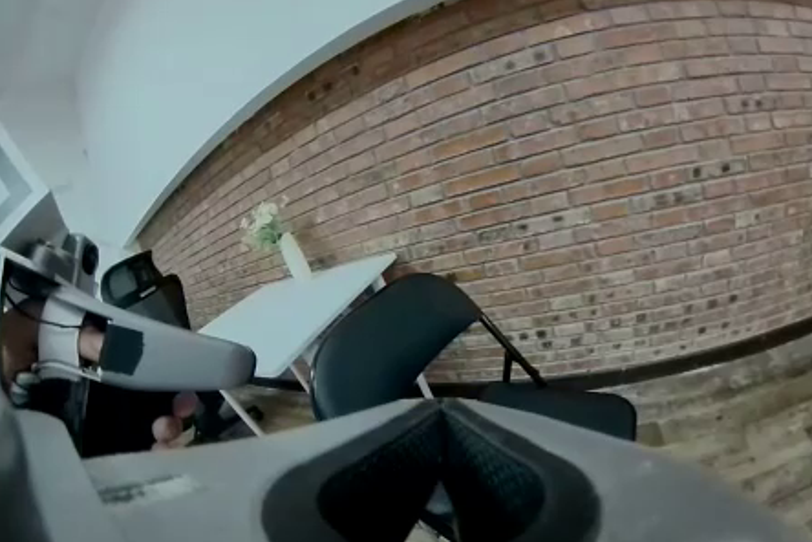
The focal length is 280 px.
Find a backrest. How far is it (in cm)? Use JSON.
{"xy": [373, 354], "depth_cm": 46.9}
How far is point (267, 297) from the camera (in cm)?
101.1
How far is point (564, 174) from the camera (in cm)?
74.4
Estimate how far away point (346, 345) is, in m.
0.451
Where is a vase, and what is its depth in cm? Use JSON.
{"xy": [293, 257], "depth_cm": 98.0}
